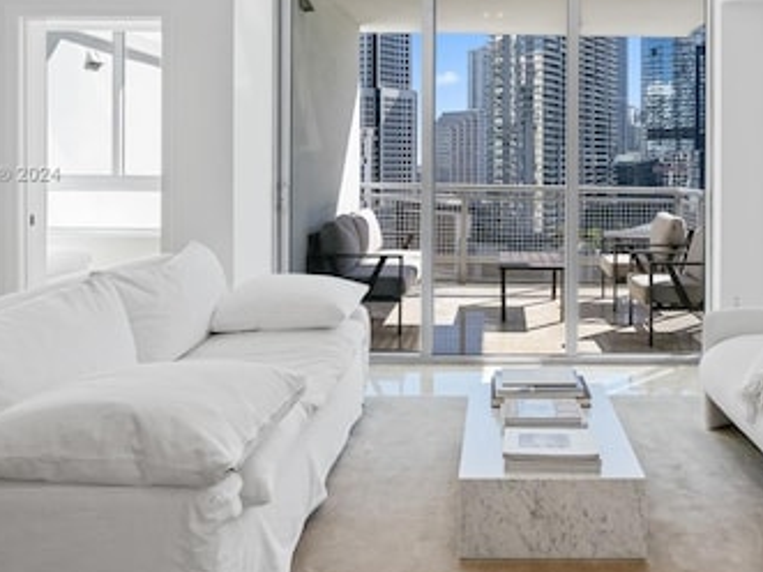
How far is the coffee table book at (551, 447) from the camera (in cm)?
259.2
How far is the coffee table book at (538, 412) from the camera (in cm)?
301.8
